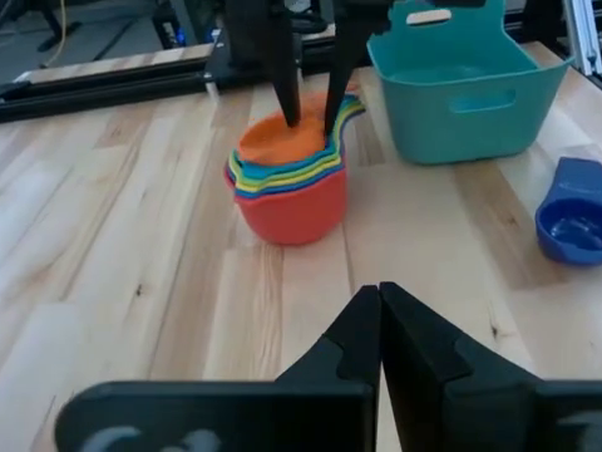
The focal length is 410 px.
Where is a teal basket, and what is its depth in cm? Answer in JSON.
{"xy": [467, 93], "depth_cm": 28.2}
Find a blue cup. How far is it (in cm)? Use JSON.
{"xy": [583, 229], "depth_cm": 25.5}
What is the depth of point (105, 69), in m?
0.614
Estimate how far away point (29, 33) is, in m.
3.601
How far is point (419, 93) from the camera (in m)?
0.284
